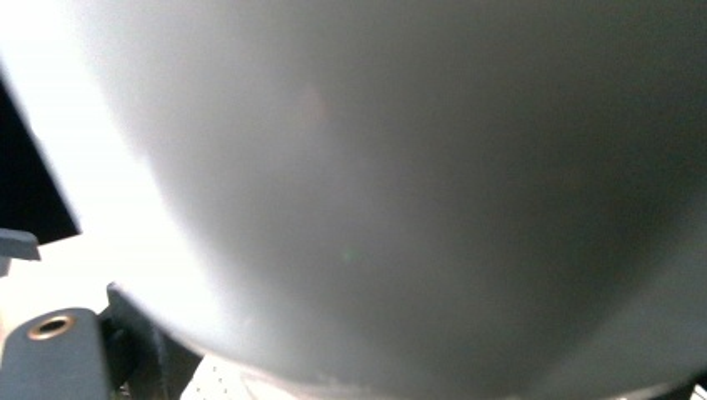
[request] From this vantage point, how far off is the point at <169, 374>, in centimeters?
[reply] about 6.9 cm
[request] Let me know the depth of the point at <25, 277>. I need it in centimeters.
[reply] about 39.5 cm
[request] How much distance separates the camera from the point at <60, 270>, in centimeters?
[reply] about 40.4 cm
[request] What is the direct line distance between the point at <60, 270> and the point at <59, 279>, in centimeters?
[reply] about 1.5 cm
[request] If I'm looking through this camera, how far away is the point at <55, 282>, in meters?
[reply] about 0.390 m
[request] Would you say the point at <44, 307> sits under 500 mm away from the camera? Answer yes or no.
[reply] yes
